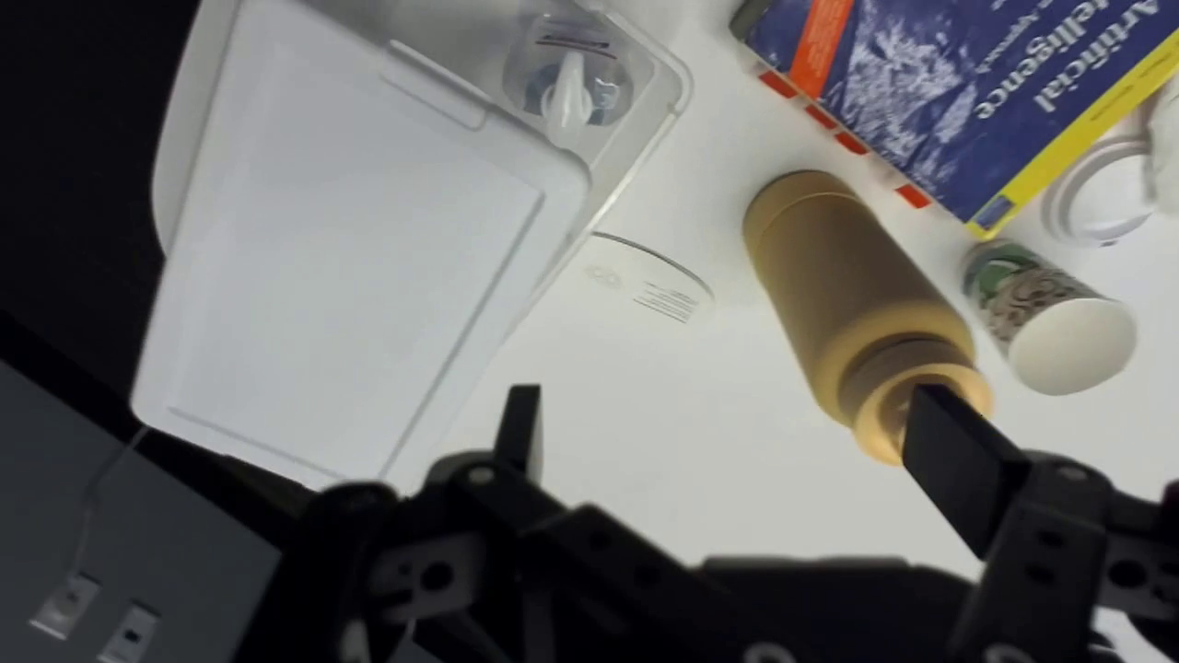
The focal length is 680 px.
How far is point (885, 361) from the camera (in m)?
0.344
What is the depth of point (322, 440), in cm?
49.2
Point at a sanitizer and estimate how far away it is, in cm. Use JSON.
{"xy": [569, 97], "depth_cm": 33.3}
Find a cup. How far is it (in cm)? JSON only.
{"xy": [1049, 318], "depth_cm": 47.1}
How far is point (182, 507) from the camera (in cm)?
154.2
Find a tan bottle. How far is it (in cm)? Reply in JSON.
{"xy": [857, 295], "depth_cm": 37.8}
